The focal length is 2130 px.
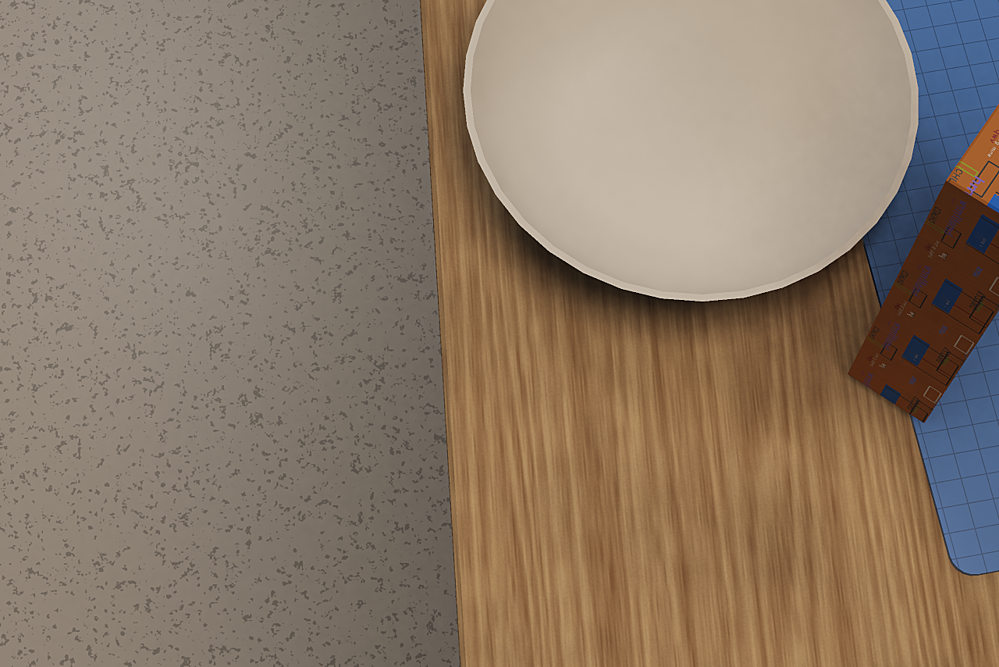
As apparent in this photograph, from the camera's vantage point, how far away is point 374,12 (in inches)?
65.82

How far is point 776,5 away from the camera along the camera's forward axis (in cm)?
91.9

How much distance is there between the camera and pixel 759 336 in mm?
882

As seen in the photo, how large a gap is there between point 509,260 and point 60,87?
0.840 m

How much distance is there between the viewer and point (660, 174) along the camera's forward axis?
2.951 ft

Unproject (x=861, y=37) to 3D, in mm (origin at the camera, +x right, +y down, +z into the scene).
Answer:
(153, -125, 901)

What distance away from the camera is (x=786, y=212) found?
890mm

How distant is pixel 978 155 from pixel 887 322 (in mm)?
123

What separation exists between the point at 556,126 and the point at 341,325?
69.2 centimetres

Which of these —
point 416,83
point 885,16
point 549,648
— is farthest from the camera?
point 416,83

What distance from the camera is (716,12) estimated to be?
925mm

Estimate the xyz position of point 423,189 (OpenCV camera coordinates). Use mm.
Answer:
(-58, -109, 1618)

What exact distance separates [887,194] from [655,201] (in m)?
0.097

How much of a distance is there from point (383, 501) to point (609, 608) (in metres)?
0.702

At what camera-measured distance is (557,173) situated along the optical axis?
0.894m

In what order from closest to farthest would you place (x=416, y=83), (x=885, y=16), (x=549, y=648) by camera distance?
(x=549, y=648)
(x=885, y=16)
(x=416, y=83)

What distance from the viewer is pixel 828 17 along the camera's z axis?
91.0 centimetres

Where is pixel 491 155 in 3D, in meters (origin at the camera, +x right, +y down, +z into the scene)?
(-0.003, -0.073, 0.871)

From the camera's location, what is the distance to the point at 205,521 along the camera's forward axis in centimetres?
152.2

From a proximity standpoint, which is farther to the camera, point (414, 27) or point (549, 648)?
point (414, 27)

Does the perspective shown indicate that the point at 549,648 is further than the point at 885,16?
No

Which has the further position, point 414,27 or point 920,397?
point 414,27

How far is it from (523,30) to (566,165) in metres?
0.060
